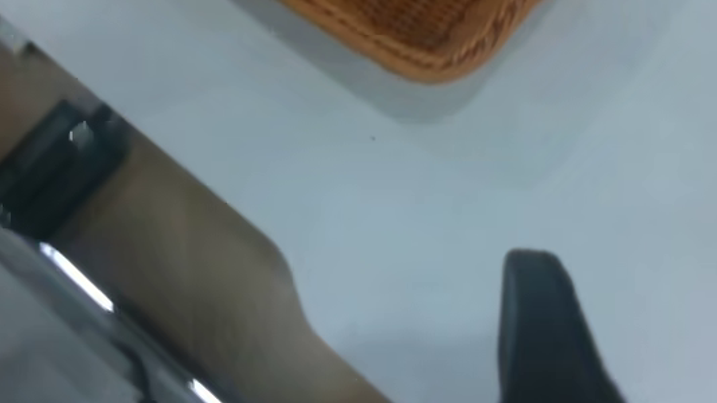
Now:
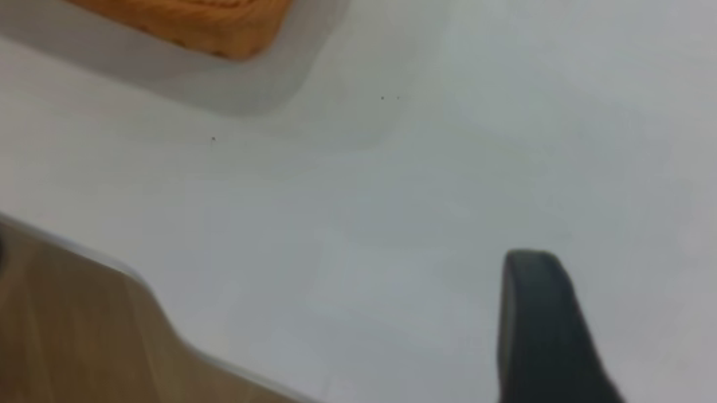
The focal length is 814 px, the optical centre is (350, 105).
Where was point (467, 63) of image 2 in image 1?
[645, 122]
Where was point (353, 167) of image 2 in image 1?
[498, 204]
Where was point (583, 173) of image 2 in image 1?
out of view
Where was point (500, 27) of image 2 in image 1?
[692, 89]
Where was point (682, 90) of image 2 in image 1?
out of view
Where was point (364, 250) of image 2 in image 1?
[486, 291]
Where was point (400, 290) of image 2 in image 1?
hidden
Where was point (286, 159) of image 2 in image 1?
[437, 179]
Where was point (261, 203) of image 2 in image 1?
[403, 217]
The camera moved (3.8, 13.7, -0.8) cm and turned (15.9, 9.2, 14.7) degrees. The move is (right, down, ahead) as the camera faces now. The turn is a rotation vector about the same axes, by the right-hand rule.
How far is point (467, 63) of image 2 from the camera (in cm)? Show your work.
Match in image 1: (645, 122)
Lens distortion: small
With the camera's turn undone = (645, 122) rotated by (-15.9, -9.2, -14.7) degrees = (535, 287)
Disparity in y = 287 - 63 = 224 px
Pixels from centre = 287 - 105 = 182 px
Depth = (focal length × move down - pixels from centre × move ahead) / disparity = (814 × 13.7 - 182 × (-0.8)) / 224 = (11151.8 - (-145.6)) / 224 = 11297.4 / 224 = 50.4 cm
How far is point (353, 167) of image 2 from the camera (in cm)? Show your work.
Match in image 1: (498, 204)
Lens distortion: small
With the camera's turn undone = (498, 204) rotated by (-15.9, -9.2, -14.7) degrees = (423, 414)
Disparity in y = 414 - 167 = 247 px
Pixels from centre = 414 - 105 = 309 px
Depth = (focal length × move down - pixels from centre × move ahead) / disparity = (814 × 13.7 - 309 × (-0.8)) / 247 = (11151.8 - (-247.2)) / 247 = 11399 / 247 = 46.1 cm
